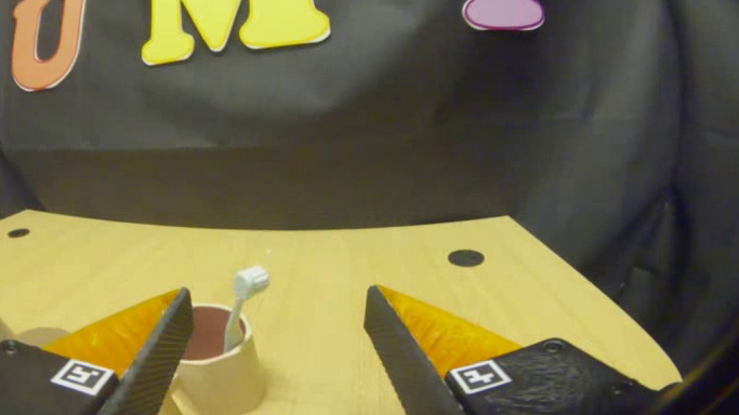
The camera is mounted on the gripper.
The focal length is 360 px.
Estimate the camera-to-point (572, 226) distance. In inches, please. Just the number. 24
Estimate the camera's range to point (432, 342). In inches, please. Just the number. 4
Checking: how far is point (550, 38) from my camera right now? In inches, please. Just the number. 18
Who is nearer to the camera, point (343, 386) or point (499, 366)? point (499, 366)
